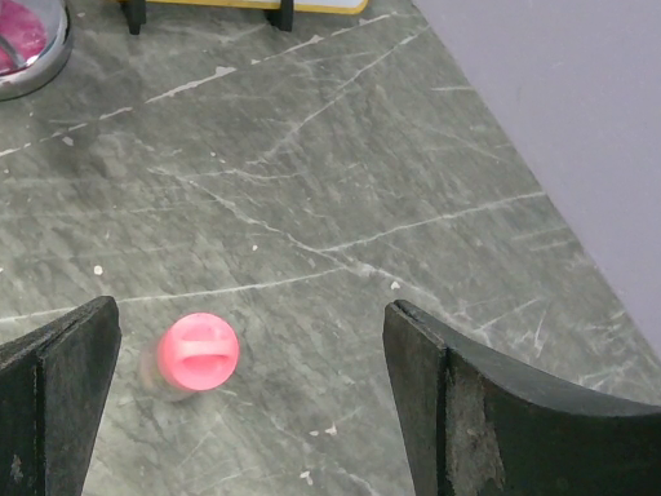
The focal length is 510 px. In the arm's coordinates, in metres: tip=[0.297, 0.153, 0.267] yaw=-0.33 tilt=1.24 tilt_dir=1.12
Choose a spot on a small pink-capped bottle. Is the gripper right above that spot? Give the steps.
Small pink-capped bottle: pixel (193, 359)
Where the gripper would land: (182, 356)
Offset right in the image ≈ 0.006 m
Offset up in the image ≈ -0.001 m
Image right, in the arm's axes = (cos(yaw), sin(yaw)) = (cos(-0.33), sin(-0.33)) = (0.946, -0.324)
Image up, in the arm's axes = (-sin(yaw), cos(yaw)) = (0.324, 0.946)
Move = offset right × image right + offset up × image up = 0.006 × (0.946, -0.324) + (-0.001) × (0.324, 0.946) = (0.005, -0.003) m
New position = tip + move = (0.297, 0.153) + (0.005, -0.003) = (0.302, 0.150) m
Length of the move = √(0.005² + (-0.003)²) = 0.006 m
Lined up (within 0.02 m)? 0.006 < 0.02, so yes
